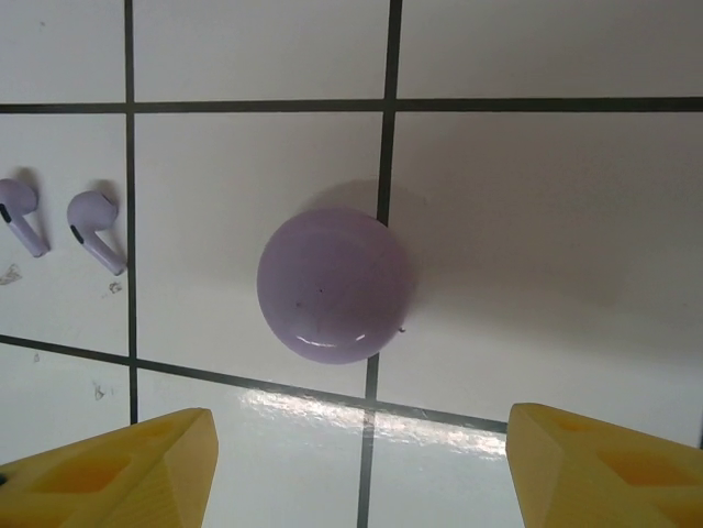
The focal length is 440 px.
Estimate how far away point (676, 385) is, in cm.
12.5
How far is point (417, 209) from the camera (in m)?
0.14
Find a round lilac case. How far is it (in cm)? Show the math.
Pixel: (334, 284)
Opposite edges: (257, 286), (413, 286)
Apparent size = 413 - 257 = 156 px
Physical size ≈ 4.9 cm
Depth = focal length * physical size / apparent size = 440 * 4.9 / 156 = 13.8 cm
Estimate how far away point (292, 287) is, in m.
0.13
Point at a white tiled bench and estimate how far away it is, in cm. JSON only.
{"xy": [549, 220], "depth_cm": 12.9}
